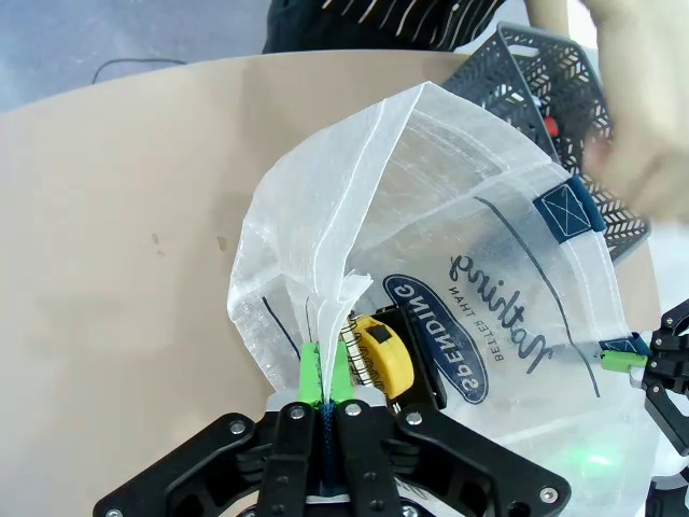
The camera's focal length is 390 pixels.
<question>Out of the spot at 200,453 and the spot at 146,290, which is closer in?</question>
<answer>the spot at 200,453</answer>
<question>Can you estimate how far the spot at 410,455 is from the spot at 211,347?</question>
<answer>26.0 cm</answer>
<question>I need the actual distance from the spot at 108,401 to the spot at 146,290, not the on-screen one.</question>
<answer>10.3 cm</answer>
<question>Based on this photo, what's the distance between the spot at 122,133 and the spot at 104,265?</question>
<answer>12.6 cm</answer>
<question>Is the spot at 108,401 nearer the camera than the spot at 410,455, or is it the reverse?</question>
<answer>the spot at 410,455</answer>
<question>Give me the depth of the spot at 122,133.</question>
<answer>30.4 cm</answer>
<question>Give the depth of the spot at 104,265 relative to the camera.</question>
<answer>28.8 cm</answer>
